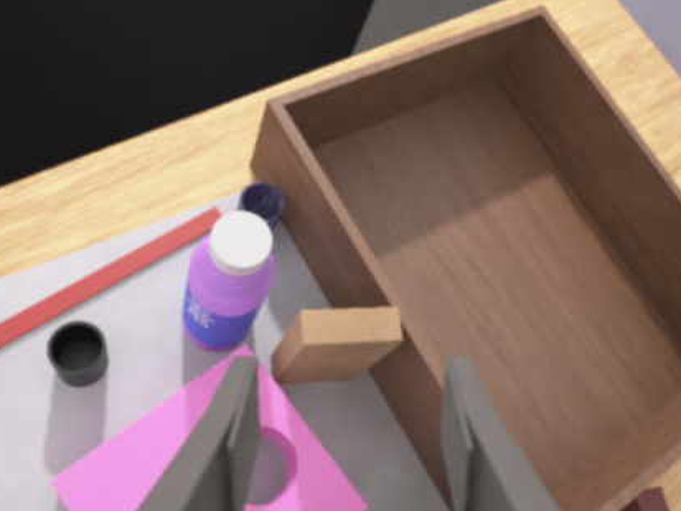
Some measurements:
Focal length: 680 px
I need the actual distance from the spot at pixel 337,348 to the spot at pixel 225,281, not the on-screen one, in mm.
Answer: Approx. 73 mm.
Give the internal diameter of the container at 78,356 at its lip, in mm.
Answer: Approx. 27 mm.
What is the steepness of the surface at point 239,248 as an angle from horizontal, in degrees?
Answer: Approx. 0 degrees.
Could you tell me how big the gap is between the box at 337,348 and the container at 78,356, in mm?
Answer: Approx. 101 mm.
